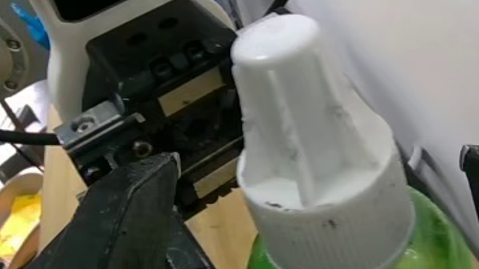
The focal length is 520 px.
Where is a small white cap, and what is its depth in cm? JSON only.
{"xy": [321, 179], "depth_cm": 8.4}
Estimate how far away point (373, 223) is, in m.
0.087
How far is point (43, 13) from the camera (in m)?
0.132
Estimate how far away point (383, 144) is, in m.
0.088
